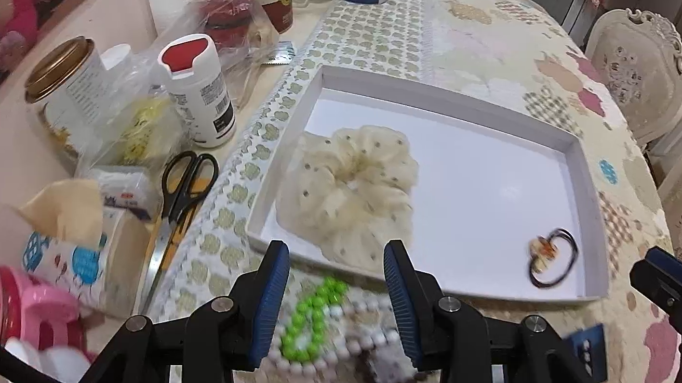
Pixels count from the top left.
Can you tell me whether the white tray or the cream scrunchie is closer to the camera?
(A) the white tray
(B) the cream scrunchie
=> B
Could you tell me the width of the cream scrunchie?
(A) 4.7 centimeters
(B) 10.0 centimeters
=> B
What's the spatial distance between the cream scrunchie near 343,197 and the white tray near 501,178?
(A) 69.3 centimeters
(B) 17.7 centimeters
(C) 137.0 centimeters
(D) 35.0 centimeters
=> B
